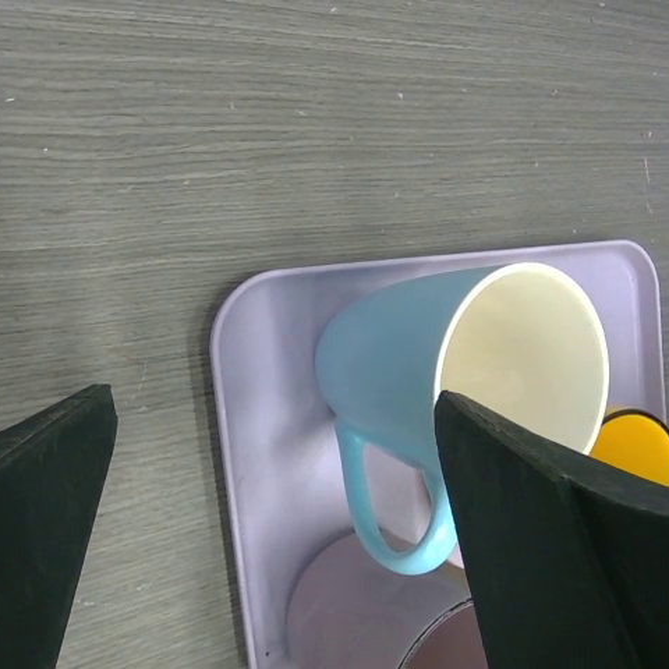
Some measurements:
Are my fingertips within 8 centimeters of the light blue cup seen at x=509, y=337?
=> No.
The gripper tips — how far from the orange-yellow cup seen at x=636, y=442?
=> 0.201 meters.
